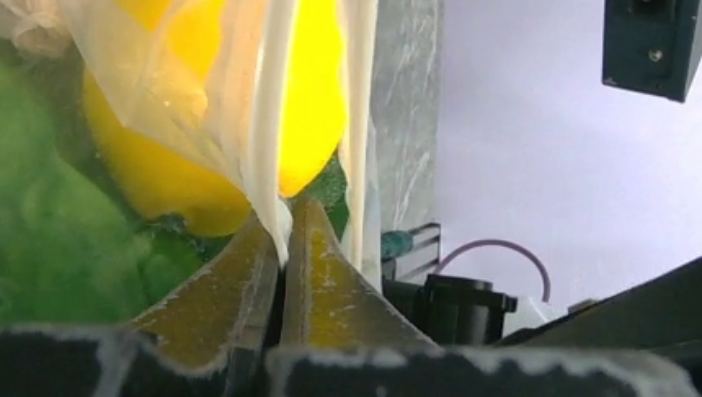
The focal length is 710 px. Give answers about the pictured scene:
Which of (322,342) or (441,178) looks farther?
(441,178)

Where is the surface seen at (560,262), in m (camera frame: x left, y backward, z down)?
(-0.248, -0.857, 0.073)

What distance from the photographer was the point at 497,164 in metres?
0.877

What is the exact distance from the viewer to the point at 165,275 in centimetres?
17.3

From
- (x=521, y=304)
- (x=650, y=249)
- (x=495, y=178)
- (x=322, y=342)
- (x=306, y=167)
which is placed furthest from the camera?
(x=495, y=178)

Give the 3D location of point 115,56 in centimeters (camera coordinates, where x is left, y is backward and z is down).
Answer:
(5.2, -15.0, -3.1)

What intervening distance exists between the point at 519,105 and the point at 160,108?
0.760 metres

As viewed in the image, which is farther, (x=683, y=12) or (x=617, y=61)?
(x=617, y=61)

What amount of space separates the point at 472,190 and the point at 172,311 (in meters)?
0.827

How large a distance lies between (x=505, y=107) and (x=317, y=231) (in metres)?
0.783

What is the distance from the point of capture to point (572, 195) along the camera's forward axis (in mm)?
845

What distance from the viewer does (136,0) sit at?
5.86 inches

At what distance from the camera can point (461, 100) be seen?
2.911ft

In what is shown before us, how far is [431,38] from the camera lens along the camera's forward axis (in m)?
0.833

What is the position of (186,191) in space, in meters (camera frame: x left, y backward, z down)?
(0.036, -0.156, -0.002)

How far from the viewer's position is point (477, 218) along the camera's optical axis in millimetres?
894

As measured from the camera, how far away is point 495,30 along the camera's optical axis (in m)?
0.862

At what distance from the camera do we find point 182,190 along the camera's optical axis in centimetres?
15.6

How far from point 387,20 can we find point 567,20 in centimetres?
26.1

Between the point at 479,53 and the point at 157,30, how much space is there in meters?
0.769

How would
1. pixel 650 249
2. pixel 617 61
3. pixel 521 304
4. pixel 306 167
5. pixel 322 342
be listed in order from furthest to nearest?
pixel 650 249 > pixel 521 304 > pixel 617 61 > pixel 306 167 > pixel 322 342

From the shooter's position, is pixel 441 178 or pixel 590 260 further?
pixel 441 178

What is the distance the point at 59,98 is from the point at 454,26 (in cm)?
76.1
